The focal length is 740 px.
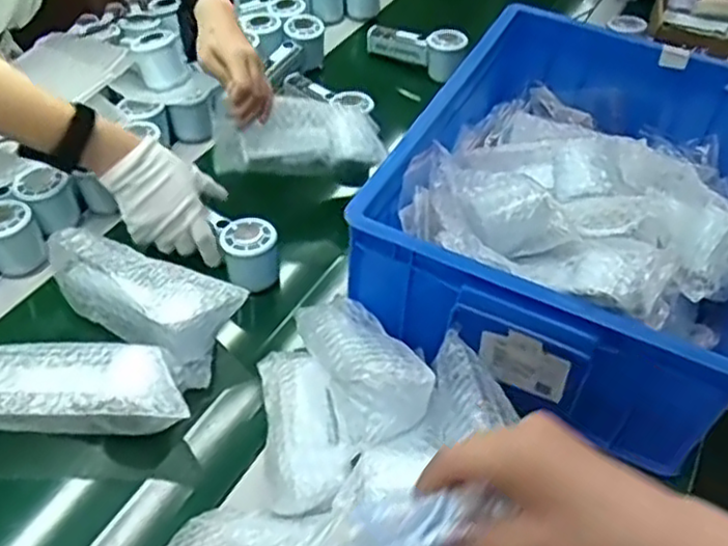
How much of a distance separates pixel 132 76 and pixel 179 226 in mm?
292

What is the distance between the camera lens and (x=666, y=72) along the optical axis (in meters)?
0.856

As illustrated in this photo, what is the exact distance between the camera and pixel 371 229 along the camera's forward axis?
607mm

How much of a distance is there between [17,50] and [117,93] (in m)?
0.207

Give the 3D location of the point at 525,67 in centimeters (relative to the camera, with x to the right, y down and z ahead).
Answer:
(20.2, -25.6, 92.0)

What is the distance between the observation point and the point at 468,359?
1.966 feet

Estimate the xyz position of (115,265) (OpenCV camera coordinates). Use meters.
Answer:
(-0.234, -0.007, 0.694)

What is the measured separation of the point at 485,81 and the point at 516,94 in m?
0.057

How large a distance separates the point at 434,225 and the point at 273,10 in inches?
21.12

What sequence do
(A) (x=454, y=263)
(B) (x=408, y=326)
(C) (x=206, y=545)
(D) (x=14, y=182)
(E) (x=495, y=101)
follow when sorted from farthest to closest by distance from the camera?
1. (E) (x=495, y=101)
2. (D) (x=14, y=182)
3. (B) (x=408, y=326)
4. (A) (x=454, y=263)
5. (C) (x=206, y=545)

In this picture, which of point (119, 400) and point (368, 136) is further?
point (368, 136)

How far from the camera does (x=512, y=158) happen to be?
2.444 ft

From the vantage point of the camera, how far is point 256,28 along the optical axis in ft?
3.366

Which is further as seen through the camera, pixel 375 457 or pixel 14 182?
pixel 14 182

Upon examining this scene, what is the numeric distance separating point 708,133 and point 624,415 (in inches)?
16.20

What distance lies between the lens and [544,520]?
0.326 metres

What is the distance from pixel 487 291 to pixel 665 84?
0.451 metres

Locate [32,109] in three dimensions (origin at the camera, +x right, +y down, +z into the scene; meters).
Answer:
(-0.303, -0.149, 0.672)

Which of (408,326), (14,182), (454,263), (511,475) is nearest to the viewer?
(511,475)

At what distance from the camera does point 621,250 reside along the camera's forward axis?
1.910 ft

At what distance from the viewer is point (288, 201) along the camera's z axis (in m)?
1.041

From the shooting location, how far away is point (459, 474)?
1.124 feet

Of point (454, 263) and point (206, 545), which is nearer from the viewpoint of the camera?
point (206, 545)
